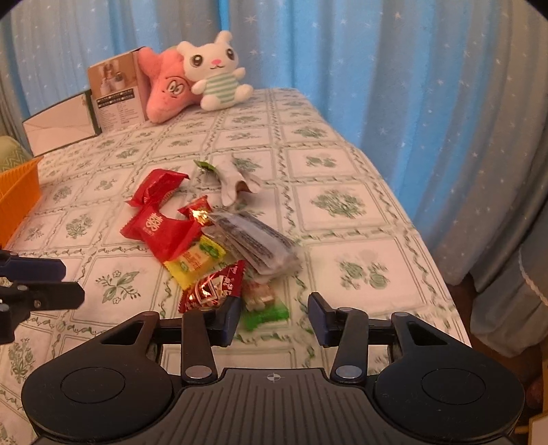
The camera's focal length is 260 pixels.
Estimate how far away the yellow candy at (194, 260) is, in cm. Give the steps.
True size ≈ 4.5 cm
Edge pixels: (173, 277), (217, 243)
Size in pixels = √((217 - 173)² + (277 - 243)²) = 56 px
Distance = focal length · true size / size in pixels = 260 · 4.5 / 56 = 20.9 cm
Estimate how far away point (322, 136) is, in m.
0.363
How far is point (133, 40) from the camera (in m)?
0.602
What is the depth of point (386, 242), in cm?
21.0
